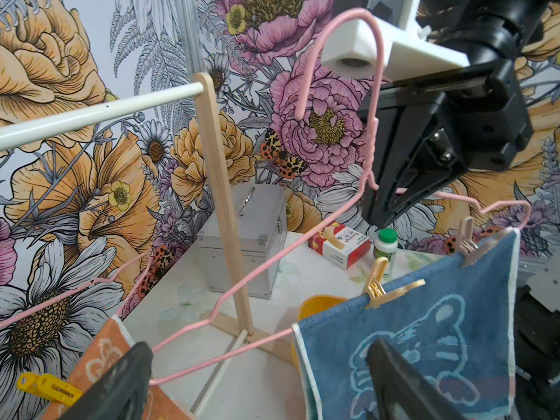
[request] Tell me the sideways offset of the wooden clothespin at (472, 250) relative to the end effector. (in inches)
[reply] 8.2 inches to the right
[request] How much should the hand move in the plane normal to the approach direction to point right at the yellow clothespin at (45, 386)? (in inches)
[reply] 7.4 inches to the left and 5.7 inches down
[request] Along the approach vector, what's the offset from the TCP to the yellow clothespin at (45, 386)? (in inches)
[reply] 3.0 inches
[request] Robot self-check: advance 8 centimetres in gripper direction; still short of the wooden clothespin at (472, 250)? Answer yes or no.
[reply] Yes
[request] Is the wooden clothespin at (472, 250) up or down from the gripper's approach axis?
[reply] Down
